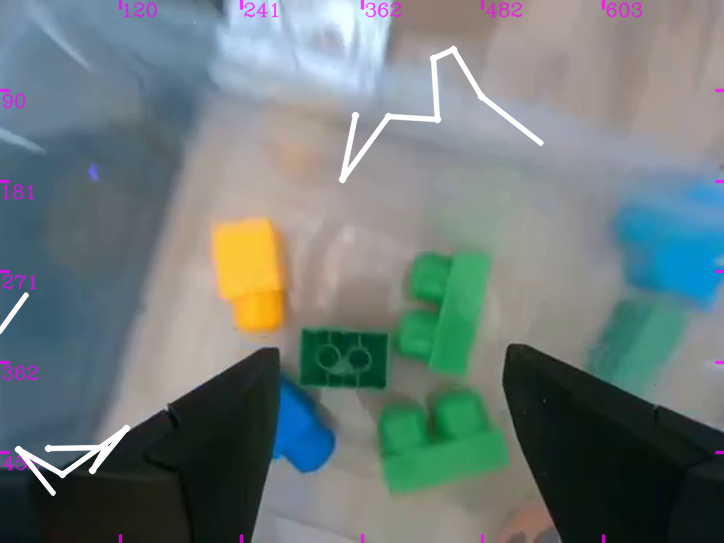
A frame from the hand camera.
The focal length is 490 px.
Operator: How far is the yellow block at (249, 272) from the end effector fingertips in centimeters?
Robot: 15.7 cm away.
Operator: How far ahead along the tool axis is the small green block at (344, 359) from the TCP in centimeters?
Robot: I'd say 12.1 cm.
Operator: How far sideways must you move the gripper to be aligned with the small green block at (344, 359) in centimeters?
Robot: 1.1 cm to the left.
